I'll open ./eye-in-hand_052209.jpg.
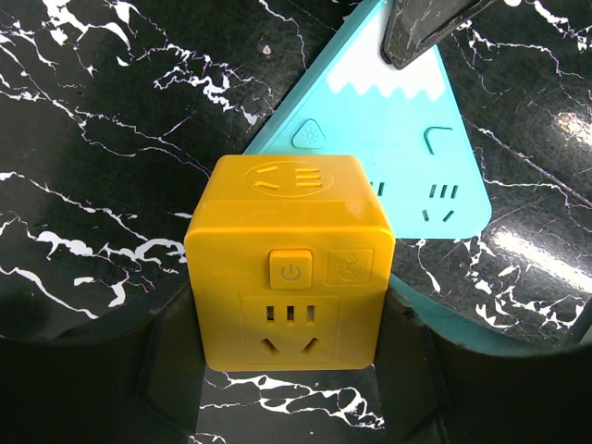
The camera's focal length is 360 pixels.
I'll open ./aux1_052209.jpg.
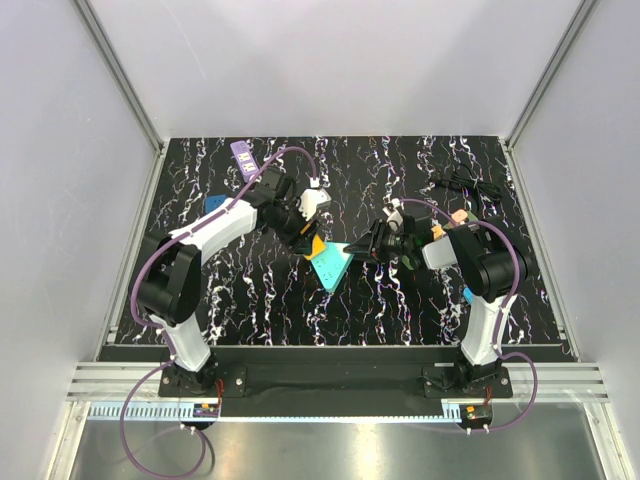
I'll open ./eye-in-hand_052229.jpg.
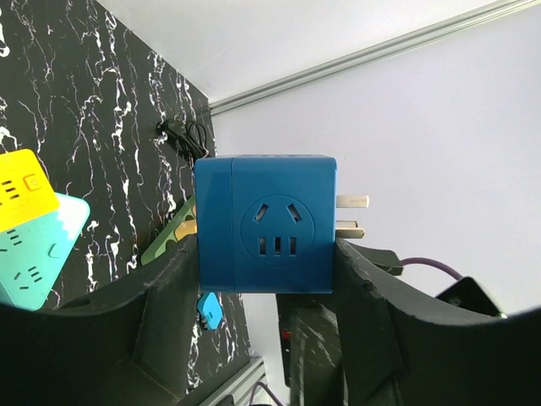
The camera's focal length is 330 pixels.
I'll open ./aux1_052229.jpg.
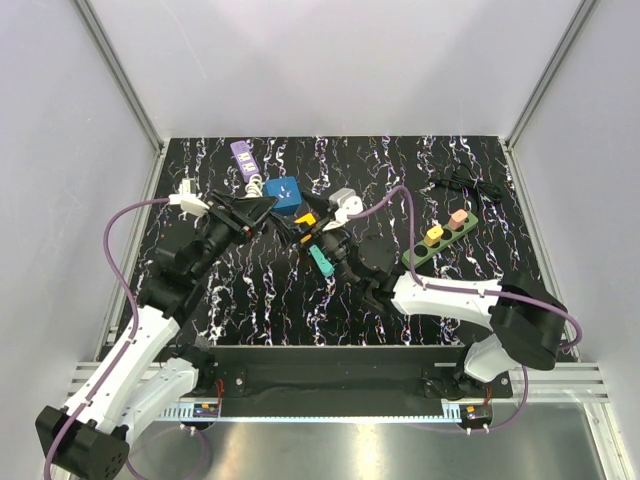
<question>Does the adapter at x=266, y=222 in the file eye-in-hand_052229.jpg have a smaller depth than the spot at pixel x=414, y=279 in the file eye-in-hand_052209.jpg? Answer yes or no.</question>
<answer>Yes.</answer>
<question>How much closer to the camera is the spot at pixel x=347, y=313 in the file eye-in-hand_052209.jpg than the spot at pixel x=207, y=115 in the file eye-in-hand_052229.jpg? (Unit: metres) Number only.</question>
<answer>0.826</answer>
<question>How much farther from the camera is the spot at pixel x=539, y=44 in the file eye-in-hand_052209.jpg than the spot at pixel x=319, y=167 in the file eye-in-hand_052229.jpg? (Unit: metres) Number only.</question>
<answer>0.092</answer>
